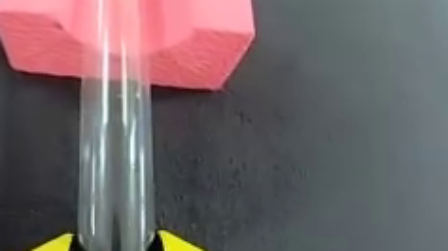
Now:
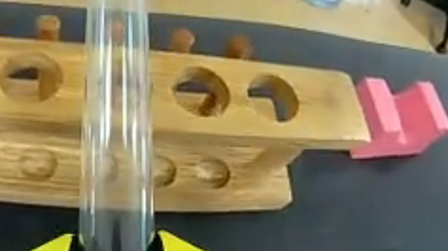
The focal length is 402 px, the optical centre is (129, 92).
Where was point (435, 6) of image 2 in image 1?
out of view
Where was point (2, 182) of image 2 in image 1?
out of view
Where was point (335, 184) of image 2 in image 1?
out of view
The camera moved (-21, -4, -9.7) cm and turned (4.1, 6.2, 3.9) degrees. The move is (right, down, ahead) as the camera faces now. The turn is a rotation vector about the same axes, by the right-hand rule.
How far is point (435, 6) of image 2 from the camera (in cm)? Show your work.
Match in image 1: out of view, so can't triangulate
Depth by eye ≈ 175.8 cm
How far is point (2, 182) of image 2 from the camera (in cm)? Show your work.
Match in image 1: out of view, so can't triangulate
Depth by eye ≈ 18.2 cm
